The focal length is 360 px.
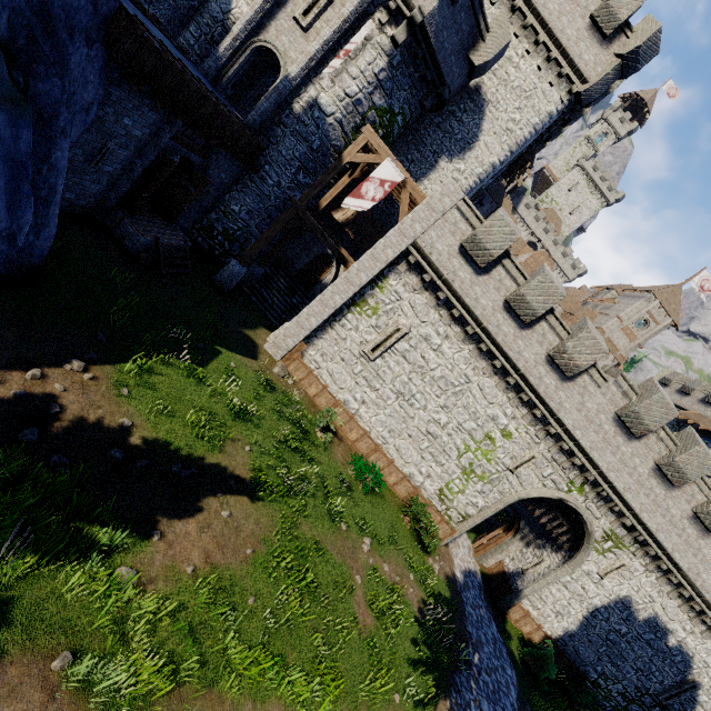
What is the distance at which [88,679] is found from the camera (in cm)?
498

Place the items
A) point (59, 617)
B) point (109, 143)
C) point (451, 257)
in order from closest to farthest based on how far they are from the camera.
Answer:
1. point (59, 617)
2. point (109, 143)
3. point (451, 257)

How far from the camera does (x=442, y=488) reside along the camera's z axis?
58.4 ft

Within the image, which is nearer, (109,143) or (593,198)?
(109,143)

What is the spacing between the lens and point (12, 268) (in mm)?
8172

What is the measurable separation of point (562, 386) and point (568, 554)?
9.78 m

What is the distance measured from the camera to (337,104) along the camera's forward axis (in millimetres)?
16391

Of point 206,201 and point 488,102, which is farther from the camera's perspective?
point 488,102

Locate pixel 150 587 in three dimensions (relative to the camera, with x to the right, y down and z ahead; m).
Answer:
(-3.77, 4.27, 6.55)

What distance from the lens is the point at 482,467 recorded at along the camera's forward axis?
17328 mm

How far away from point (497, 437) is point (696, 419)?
99.1 ft

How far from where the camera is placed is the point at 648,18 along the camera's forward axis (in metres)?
17.3

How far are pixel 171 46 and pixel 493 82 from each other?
1556 cm

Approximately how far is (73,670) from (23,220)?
795 cm

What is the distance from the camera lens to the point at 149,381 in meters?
9.55

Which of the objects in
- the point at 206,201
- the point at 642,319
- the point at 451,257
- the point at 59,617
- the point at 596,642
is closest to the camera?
the point at 59,617

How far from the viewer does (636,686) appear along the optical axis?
63.3ft

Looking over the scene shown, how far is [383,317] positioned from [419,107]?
11190 mm

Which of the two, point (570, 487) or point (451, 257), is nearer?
point (451, 257)

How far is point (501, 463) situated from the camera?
56.4 feet

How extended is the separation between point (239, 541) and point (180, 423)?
3.37 meters

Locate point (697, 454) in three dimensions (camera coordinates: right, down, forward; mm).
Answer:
(14497, 4219, 15086)

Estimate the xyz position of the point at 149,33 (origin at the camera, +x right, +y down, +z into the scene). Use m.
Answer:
(-5.41, -8.44, 9.33)
